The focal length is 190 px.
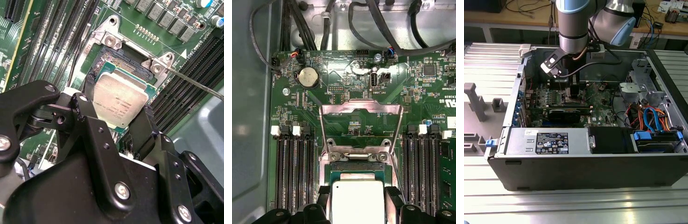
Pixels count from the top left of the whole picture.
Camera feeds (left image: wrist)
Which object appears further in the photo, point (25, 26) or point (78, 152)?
point (25, 26)

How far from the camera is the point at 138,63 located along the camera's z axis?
16.1 cm

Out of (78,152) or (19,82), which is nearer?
(78,152)

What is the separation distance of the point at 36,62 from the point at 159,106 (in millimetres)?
123

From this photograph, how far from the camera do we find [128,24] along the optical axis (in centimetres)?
14.3

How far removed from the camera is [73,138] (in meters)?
0.10

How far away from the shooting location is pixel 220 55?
6.27 inches

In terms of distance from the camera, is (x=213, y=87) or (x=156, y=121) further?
(x=156, y=121)

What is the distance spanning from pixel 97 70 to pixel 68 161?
0.344 feet

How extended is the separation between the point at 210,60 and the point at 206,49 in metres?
0.01

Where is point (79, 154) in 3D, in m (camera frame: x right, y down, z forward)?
(-0.013, 0.018, 0.077)

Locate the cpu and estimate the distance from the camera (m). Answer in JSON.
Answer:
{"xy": [119, 99], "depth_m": 0.145}

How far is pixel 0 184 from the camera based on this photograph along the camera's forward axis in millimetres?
57

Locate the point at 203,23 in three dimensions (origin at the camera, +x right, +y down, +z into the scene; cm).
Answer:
(7.1, -6.9, 14.5)

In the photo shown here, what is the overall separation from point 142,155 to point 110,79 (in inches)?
2.30

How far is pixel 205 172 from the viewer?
0.11 meters

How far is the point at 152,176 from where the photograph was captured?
0.09m

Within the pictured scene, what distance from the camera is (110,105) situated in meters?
0.15
